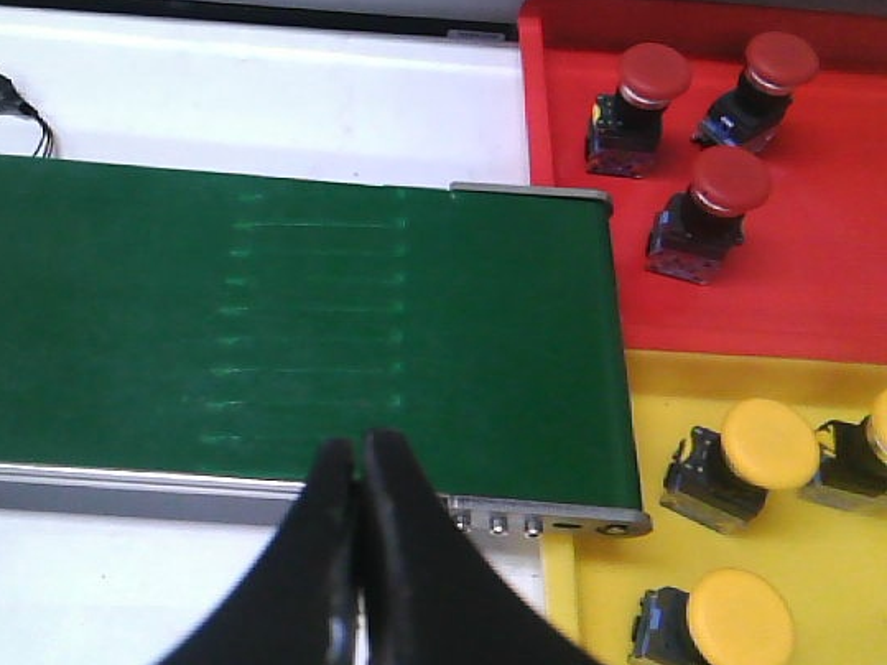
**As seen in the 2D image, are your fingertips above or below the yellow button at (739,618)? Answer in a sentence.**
The fingertips appear above the yellow button at (739,618) in the 2D image.

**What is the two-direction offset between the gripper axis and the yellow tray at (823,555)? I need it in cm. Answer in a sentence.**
It's 21.2 cm to the right and 17.8 cm down in the gripper's frame.

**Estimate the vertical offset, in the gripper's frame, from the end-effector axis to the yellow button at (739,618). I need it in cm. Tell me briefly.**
It's 14.2 cm down.

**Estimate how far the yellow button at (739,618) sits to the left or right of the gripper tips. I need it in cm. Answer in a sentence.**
Measured left/right from the fingertips, the yellow button at (739,618) sits 13.3 cm to the right.

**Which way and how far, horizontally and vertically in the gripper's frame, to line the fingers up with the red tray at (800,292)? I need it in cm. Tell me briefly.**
Go 24.2 cm to the right and 9.2 cm down.

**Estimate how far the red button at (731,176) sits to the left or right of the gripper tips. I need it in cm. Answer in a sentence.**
Measured left/right from the fingertips, the red button at (731,176) sits 17.9 cm to the right.

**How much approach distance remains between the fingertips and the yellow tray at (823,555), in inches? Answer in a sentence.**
The along-axis distance from the fingertips to the yellow tray at (823,555) works out to 8.0 in.

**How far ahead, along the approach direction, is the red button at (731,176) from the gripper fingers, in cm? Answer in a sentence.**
Along the tool axis, the red button at (731,176) sits beyond the tool tip by 28.1 cm.

